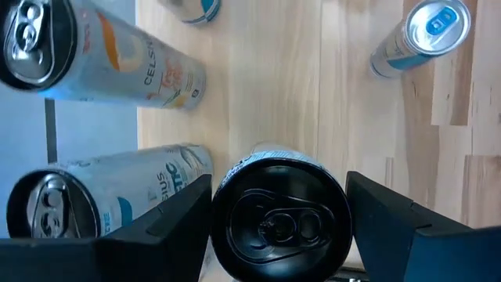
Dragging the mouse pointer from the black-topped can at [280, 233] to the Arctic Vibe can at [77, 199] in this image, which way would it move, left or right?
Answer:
left
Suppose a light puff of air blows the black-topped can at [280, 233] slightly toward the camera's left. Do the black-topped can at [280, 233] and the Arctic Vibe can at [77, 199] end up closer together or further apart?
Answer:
closer together
